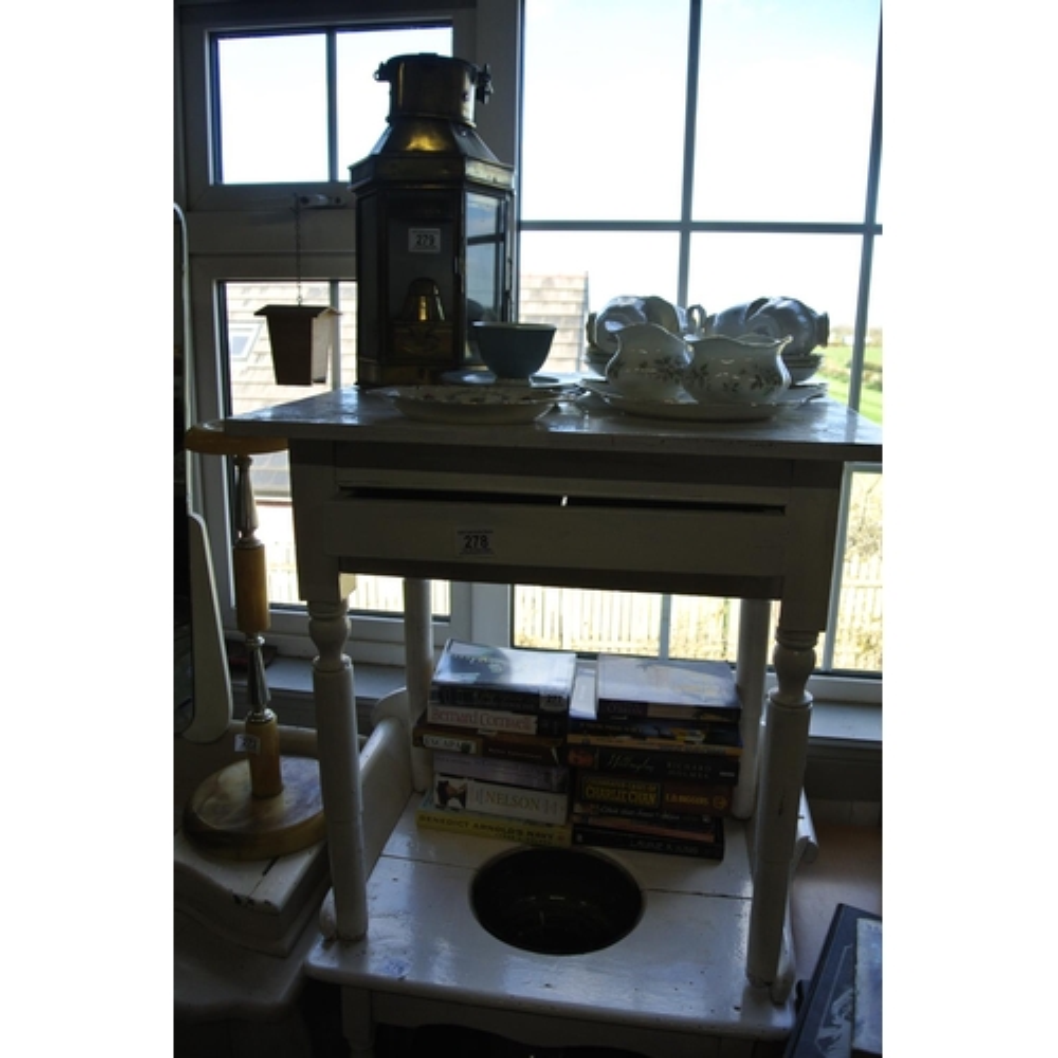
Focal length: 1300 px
Estimate how far from the lens the brass lantern is. In metres, please. Answer: About 1.71 m.
How far into the scene is the small ceramic jug at pixel [737, 369], counting from the camera (metres)? Answer: About 1.42 m.
3 m: is the point at [405, 405] farther than that from the camera? Answer: No.
Is the camera more than 0.9 m away from the round metal bowl at pixel [555, 900]? Answer: Yes.
Answer this for the image: the point at [716, 621] closer to the camera than the floral patterned plate at pixel [703, 411]? Answer: No.
Judge whether the point at [320, 542] lies more than 2.3 m away from the camera. Answer: No.
Between the round metal bowl at pixel [555, 900] and the small ceramic jug at pixel [737, 369], how far is it (metres)? Answer: About 0.87 m.
i need the depth for the point at [485, 699]
In metres, please. Answer: About 1.88 m.
